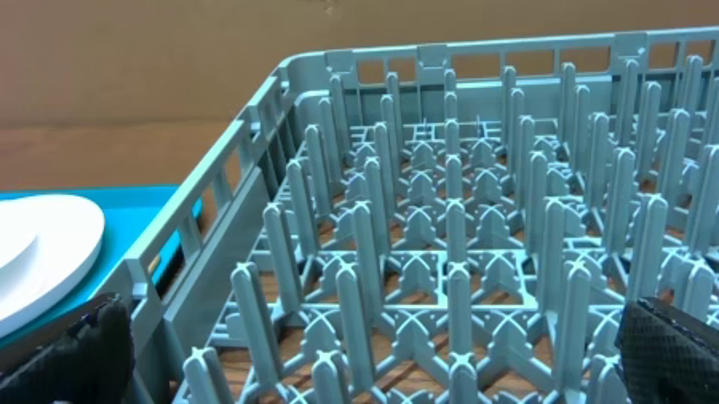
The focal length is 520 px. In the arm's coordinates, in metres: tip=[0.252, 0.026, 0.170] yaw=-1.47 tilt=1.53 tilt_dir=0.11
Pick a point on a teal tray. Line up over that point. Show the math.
Teal tray: pixel (130, 205)
Spot straight below the gripper: below the image
Error right in the image ≈ -0.248 m
Error up in the image ≈ 0.325 m
Image right, in the arm's axes = (cos(yaw), sin(yaw)) = (cos(-1.47), sin(-1.47)) = (0.101, -0.995)
Image up, in the arm's axes = (-sin(yaw), cos(yaw)) = (0.995, 0.101)
Move = error right × image right + error up × image up = -0.248 × (0.101, -0.995) + 0.325 × (0.995, 0.101) = (0.298, 0.280) m
Target = tip + move = (0.252, 0.026) + (0.298, 0.280) = (0.550, 0.306) m
Distance to move = √(0.298² + 0.280²) = 0.409 m
Lined up before moving (within 0.02 m)? 0.409 ≥ 0.02, so no
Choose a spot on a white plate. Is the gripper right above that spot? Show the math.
White plate: pixel (66, 216)
Spot straight below the gripper: below the image
Error right in the image ≈ -0.275 m
Error up in the image ≈ 0.277 m
Image right, in the arm's axes = (cos(yaw), sin(yaw)) = (cos(-1.47), sin(-1.47)) = (0.101, -0.995)
Image up, in the arm's axes = (-sin(yaw), cos(yaw)) = (0.995, 0.101)
Move = error right × image right + error up × image up = -0.275 × (0.101, -0.995) + 0.277 × (0.995, 0.101) = (0.248, 0.302) m
Target = tip + move = (0.252, 0.026) + (0.248, 0.302) = (0.500, 0.328) m
Distance to move = √(0.248² + 0.302²) = 0.391 m
Lined up (within 0.02 m)? 0.391 ≥ 0.02, so no
